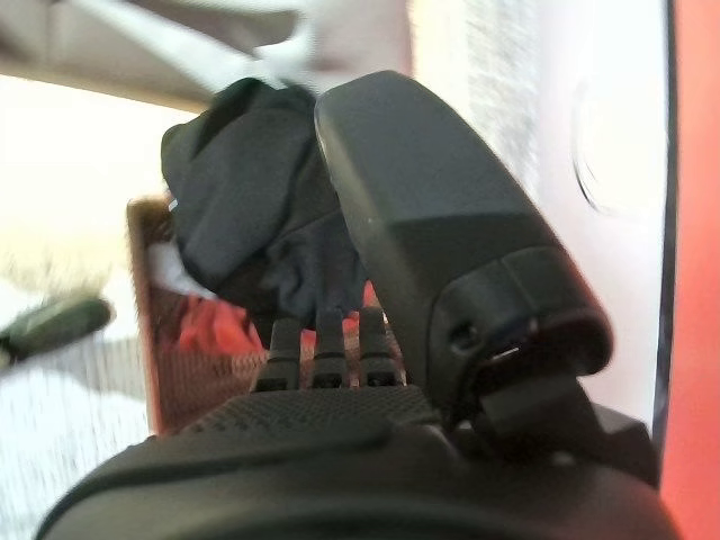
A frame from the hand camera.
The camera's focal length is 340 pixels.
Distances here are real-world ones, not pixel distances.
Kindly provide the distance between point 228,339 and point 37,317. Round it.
Approximately 28 centimetres.
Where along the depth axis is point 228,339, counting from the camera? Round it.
Approximately 45 centimetres.
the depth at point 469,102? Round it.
Approximately 87 centimetres.
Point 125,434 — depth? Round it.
Approximately 53 centimetres.
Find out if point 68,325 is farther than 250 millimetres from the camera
Yes.
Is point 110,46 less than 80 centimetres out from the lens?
Yes.
